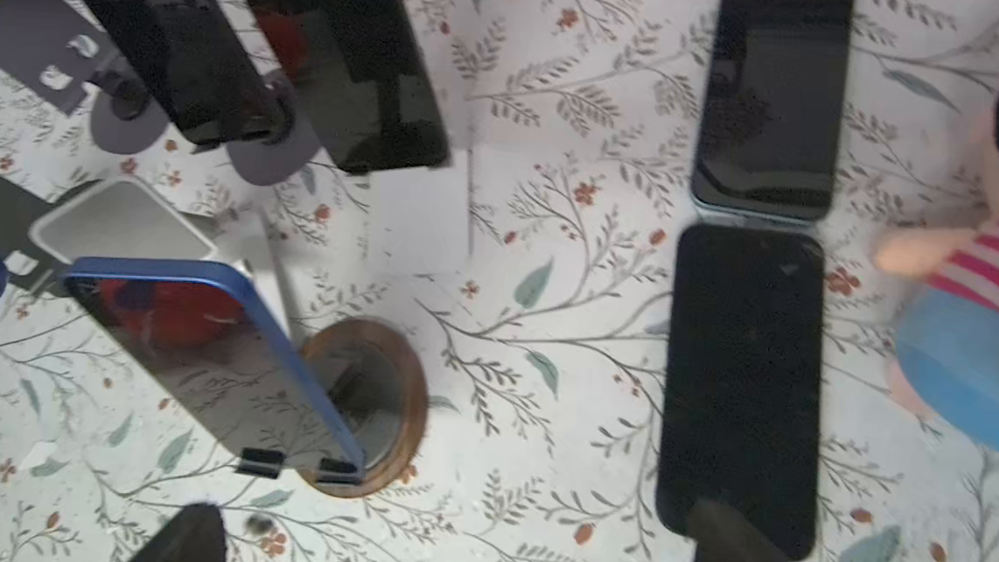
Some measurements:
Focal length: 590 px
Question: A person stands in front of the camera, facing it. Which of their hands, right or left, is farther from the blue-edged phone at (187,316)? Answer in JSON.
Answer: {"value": "left"}

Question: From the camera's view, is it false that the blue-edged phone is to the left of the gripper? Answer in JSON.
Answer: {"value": "no"}

